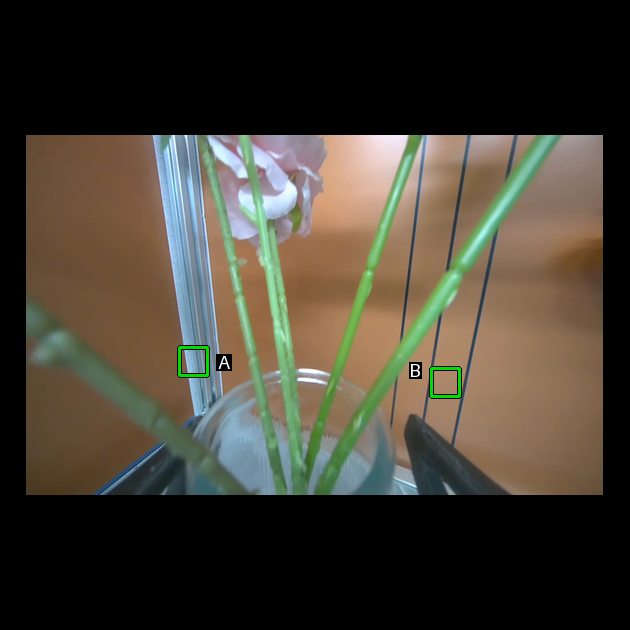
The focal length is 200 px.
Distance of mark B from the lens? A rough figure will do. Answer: approximately 25 centimetres
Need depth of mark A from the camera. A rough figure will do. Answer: approximately 38 centimetres
